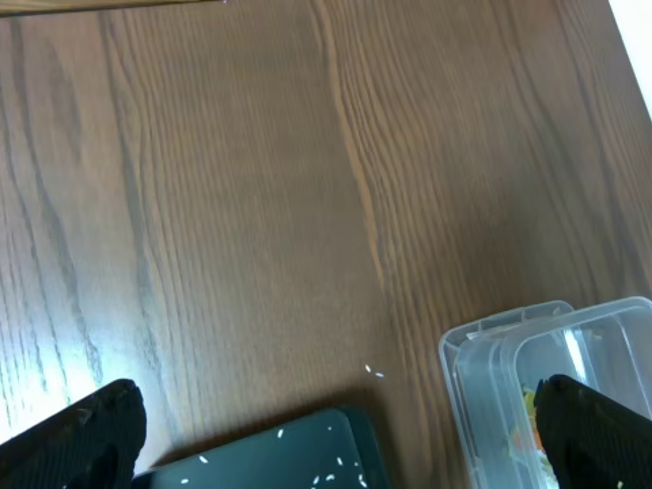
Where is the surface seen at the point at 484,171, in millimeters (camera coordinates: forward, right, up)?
(430, 156, 72)

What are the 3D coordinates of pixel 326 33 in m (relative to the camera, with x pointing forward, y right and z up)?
(0.430, 0.001, 0.206)

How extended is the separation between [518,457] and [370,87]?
344 mm

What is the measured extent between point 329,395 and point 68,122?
31.5 centimetres

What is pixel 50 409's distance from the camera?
0.33m

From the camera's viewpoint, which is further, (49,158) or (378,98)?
(378,98)

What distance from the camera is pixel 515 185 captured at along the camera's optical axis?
1.421ft

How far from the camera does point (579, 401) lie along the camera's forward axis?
0.262 feet

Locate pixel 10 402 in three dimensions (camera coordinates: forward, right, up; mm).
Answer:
(326, -232, -116)

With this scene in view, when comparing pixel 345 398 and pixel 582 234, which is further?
pixel 582 234

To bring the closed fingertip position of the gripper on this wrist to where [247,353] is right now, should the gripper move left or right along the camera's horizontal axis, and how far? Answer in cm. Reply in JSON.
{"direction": "left", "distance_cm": 6.5}

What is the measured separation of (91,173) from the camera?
36.8 centimetres

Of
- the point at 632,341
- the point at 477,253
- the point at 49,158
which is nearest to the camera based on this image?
the point at 632,341

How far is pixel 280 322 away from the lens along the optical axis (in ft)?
1.22

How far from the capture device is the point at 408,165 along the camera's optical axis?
0.42 m

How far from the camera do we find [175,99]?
392 mm

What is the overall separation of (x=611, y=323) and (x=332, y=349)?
0.752ft

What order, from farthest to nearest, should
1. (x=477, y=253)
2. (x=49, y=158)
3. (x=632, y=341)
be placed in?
(x=477, y=253), (x=49, y=158), (x=632, y=341)

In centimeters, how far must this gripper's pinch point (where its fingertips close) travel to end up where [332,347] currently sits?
28.3

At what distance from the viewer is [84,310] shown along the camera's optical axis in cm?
34.7

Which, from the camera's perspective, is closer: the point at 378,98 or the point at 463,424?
the point at 463,424

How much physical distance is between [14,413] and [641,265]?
574 millimetres

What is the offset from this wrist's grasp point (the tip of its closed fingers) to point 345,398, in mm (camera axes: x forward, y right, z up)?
(272, 15, -95)

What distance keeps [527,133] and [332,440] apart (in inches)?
13.85

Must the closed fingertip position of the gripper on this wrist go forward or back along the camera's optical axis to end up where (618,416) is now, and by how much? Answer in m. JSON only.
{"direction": "back", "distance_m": 0.024}

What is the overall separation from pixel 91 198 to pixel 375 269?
24.5 cm

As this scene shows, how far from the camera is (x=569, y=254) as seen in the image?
42.9cm
